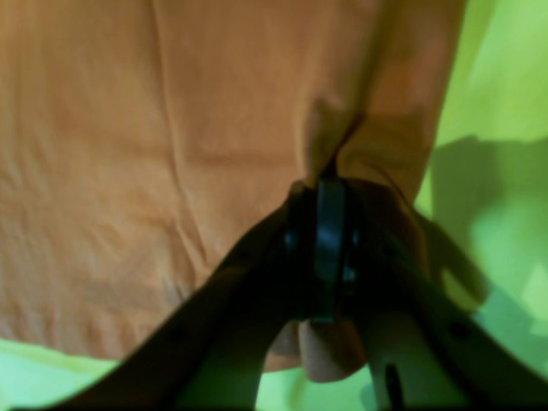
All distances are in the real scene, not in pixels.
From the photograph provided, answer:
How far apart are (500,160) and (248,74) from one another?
104mm

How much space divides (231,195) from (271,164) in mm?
24

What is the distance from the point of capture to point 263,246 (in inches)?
3.40

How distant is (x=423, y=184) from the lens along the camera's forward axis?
0.114 meters

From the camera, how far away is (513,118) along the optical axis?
0.326 feet

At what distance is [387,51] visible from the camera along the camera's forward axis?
110mm

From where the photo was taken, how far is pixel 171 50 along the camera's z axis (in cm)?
14.7

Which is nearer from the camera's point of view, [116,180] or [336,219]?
[336,219]

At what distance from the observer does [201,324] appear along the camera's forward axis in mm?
65

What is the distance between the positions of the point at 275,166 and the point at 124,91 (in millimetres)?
79

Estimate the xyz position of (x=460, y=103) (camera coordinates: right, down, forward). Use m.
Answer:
(0.066, -0.036, 0.106)

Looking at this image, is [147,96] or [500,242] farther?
[147,96]

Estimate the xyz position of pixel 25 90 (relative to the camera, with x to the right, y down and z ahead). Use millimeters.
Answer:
(-125, -59, 183)

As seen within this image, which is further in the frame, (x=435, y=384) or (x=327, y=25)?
(x=327, y=25)

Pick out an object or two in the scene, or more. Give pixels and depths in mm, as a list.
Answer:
- shirt (112,143): 168 mm

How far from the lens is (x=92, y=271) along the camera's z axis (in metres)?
0.186

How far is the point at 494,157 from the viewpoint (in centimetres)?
10.4

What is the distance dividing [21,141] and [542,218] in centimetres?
24.6
